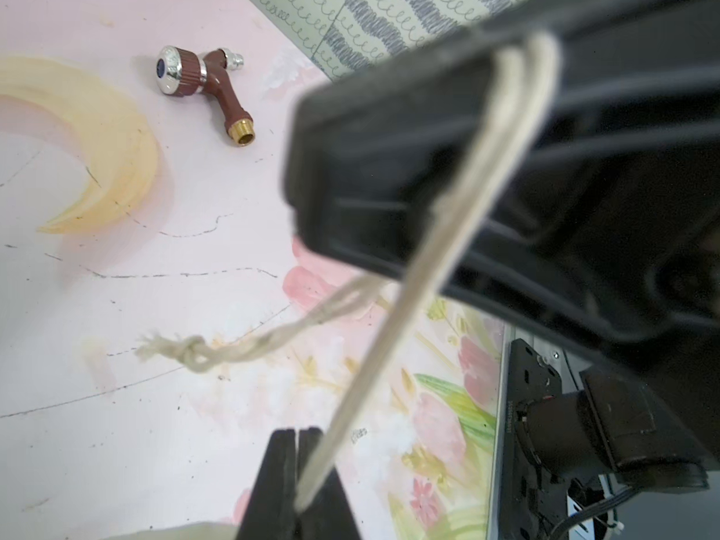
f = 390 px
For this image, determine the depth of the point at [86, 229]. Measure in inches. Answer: 9.4 inches
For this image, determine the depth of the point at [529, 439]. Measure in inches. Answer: 16.1 inches
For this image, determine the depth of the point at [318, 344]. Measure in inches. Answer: 12.9 inches
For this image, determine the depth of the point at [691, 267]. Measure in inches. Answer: 2.9 inches
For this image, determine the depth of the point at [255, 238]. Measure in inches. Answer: 12.9 inches
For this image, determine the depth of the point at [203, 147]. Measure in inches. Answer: 13.0 inches
